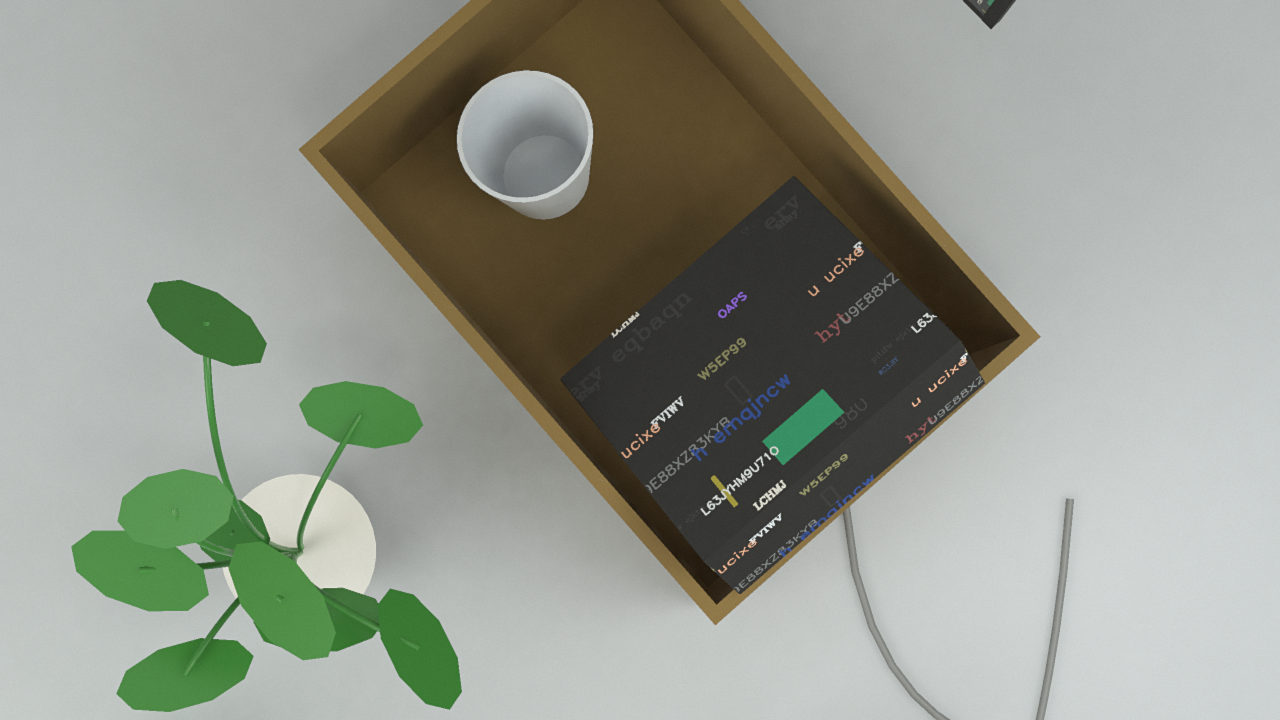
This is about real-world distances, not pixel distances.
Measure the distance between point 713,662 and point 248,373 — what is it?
377 millimetres

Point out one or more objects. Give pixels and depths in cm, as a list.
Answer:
- box (771,383): 108.7 cm

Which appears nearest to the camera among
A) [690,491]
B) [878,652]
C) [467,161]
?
[690,491]

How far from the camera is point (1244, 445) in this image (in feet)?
4.178

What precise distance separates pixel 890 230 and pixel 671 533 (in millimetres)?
256

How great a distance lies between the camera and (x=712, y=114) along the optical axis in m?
1.286

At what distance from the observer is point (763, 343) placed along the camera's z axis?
1101 mm

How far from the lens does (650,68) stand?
128.9 centimetres

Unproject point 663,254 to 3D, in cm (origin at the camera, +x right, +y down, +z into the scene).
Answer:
(1.6, -7.3, 128.1)

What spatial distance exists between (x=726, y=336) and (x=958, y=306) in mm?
177

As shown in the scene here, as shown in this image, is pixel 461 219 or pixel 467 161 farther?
pixel 461 219

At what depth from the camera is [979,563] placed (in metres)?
1.270

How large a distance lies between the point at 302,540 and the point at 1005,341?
45.6 cm

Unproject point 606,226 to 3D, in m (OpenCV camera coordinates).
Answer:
(-0.023, -0.092, 1.282)

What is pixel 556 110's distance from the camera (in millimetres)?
1206

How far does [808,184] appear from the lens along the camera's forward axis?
4.210 feet

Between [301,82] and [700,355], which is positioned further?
[301,82]

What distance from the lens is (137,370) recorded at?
1281 mm
